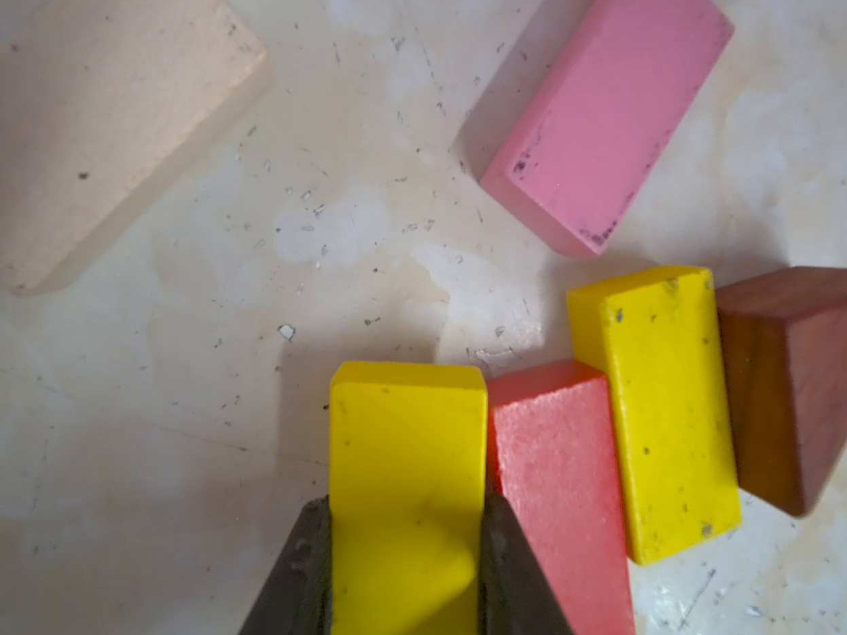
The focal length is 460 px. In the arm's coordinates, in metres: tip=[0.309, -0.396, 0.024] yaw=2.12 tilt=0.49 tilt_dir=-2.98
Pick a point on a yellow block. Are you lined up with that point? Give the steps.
Yellow block: pixel (407, 483)
Where the gripper would land: (395, 527)
Gap right in the image: about 0.001 m
Gap up in the image: about 0.013 m
Image right, in the arm's axes = (cos(yaw), sin(yaw)) = (cos(2.12), sin(2.12)) = (-0.522, 0.853)
Image up, in the arm's axes = (-sin(yaw), cos(yaw)) = (-0.853, -0.522)
Move = gap right * image right + gap up * image up = 0.001 * (-0.522, 0.853) + 0.013 * (-0.853, -0.522) = (-0.012, -0.006) m
New position = tip + move = (0.309, -0.396) + (-0.012, -0.006) = (0.297, -0.402) m
Distance to move = sqrt((-0.012)^2 + (-0.006)^2) = 0.013 m
Lined up (within 0.02 m)? 0.013 < 0.02, so yes
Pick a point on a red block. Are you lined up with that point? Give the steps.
Red block: pixel (551, 418)
Where the gripper would land: (395, 527)
Gap right in the image: about 0.034 m
Gap up in the image: about 0.020 m
Image right, in the arm's axes = (cos(yaw), sin(yaw)) = (cos(2.12), sin(2.12)) = (-0.522, 0.853)
Image up, in the arm's axes = (-sin(yaw), cos(yaw)) = (-0.853, -0.522)
Move = gap right * image right + gap up * image up = 0.034 * (-0.522, 0.853) + 0.020 * (-0.853, -0.522) = (-0.035, 0.019) m
New position = tip + move = (0.309, -0.396) + (-0.035, 0.019) = (0.274, -0.377) m
Distance to move = sqrt((-0.035)^2 + 0.019^2) = 0.040 m
Lined up (within 0.02 m)? 0.040 >= 0.02, so no
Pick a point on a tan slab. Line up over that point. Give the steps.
Tan slab: pixel (58, 143)
Where the gripper would land: (395, 527)
Gap right in the image: about -0.061 m
Gap up in the image: about 0.071 m
Image right, in the arm's axes = (cos(yaw), sin(yaw)) = (cos(2.12), sin(2.12)) = (-0.522, 0.853)
Image up, in the arm's axes = (-sin(yaw), cos(yaw)) = (-0.853, -0.522)
Move = gap right * image right + gap up * image up = -0.061 * (-0.522, 0.853) + 0.071 * (-0.853, -0.522) = (-0.029, -0.089) m
New position = tip + move = (0.309, -0.396) + (-0.029, -0.089) = (0.280, -0.485) m
Distance to move = sqrt((-0.029)^2 + (-0.089)^2) = 0.094 m
Lined up before the move (within 0.02 m)? 0.094 >= 0.02, so no
